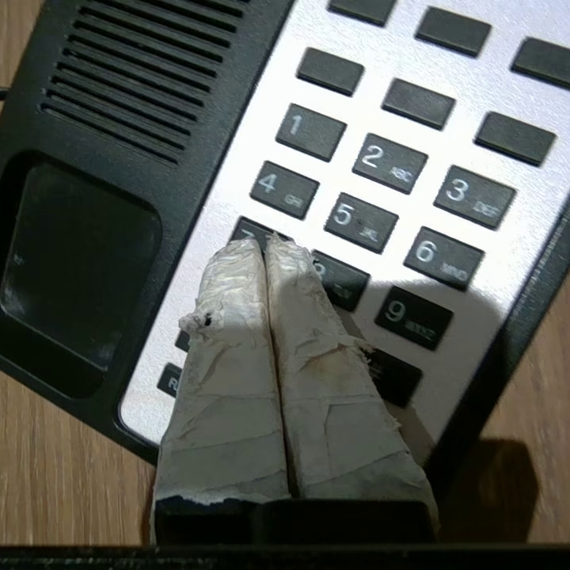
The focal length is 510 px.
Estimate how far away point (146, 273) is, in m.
0.146
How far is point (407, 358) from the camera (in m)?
0.121
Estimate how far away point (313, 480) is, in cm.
7.1
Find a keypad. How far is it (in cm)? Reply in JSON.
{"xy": [390, 183], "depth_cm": 11.9}
